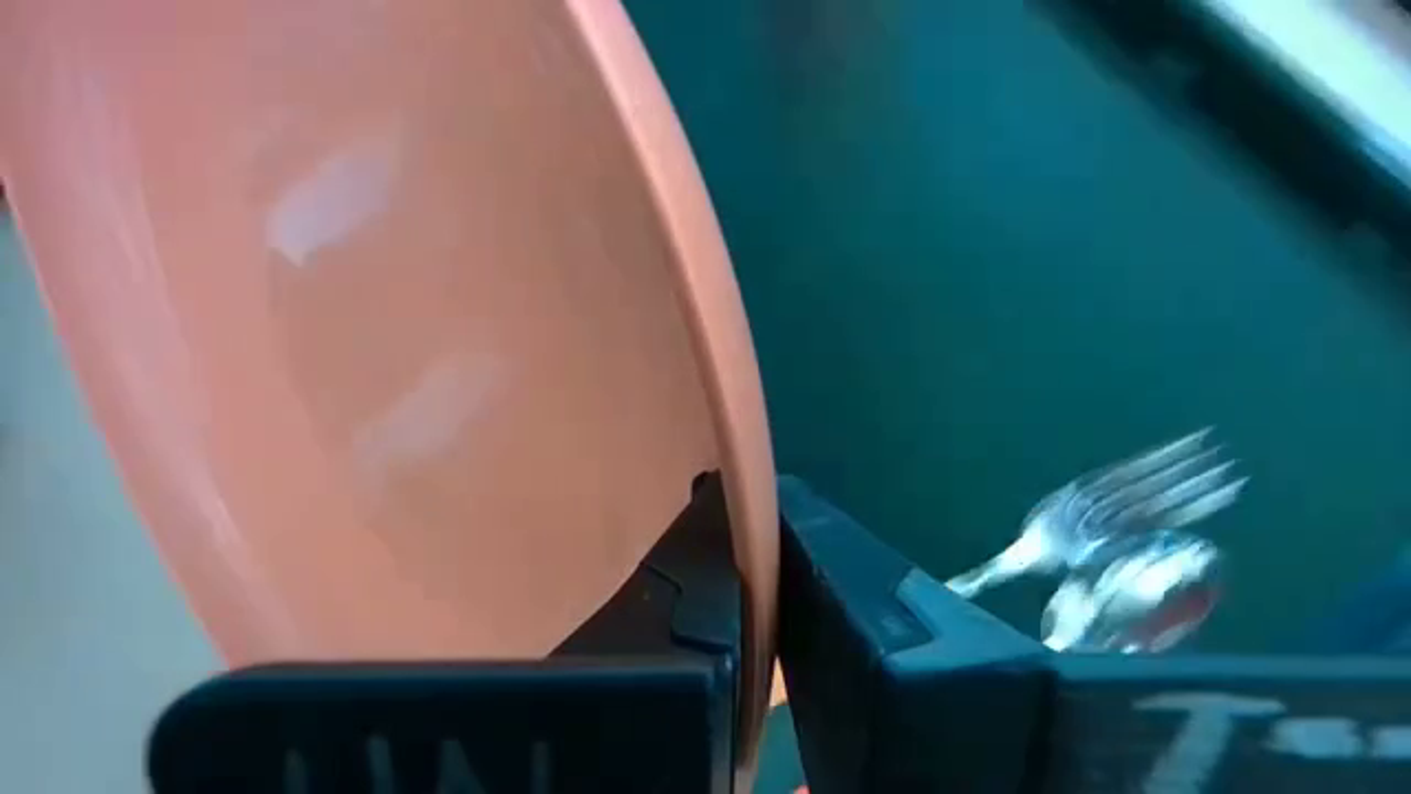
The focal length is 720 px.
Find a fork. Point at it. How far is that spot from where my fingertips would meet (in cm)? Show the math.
Where the fingertips would meet: pixel (768, 520), depth ~ 10.9 cm
Fork: pixel (1173, 484), depth ~ 25.1 cm
Ahead = object depth - fingertip depth = 25.1 - 10.9 = 14.2 cm
Right of the fingertips ~ 15.8 cm
Down from the fingertips ~ 1.2 cm
Straight-line distance = sqrt(ahead**2 + right**2 + down**2) = sqrt(14.2**2 + 15.8**2 + 1.2**2) = 21.3 cm
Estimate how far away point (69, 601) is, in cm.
34.2
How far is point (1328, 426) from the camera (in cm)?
24.6
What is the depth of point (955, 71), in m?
0.307
